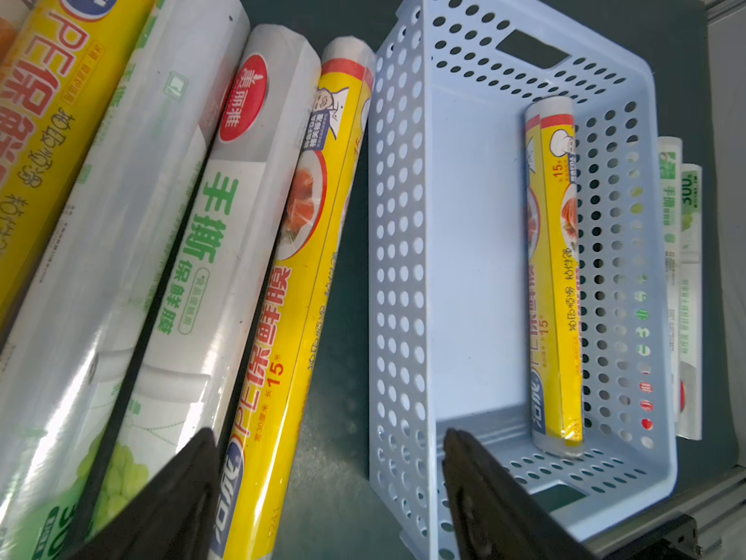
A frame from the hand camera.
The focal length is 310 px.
Q1. Need the yellow-labelled cylindrical plastic-wrap roll at (552,224)'s length.
(A) 0.304 m
(B) 0.147 m
(C) 0.632 m
A1. A

Q2. Give me the direct distance from the yellow-labelled cylindrical plastic-wrap roll at (552,224) to the basket at (456,88).
(A) 0.076 m
(B) 0.145 m
A2. B

Q3. How far does the basket lie from the point of view of this shot?
(A) 0.197 m
(B) 0.594 m
(C) 0.285 m
(D) 0.411 m
A3. C

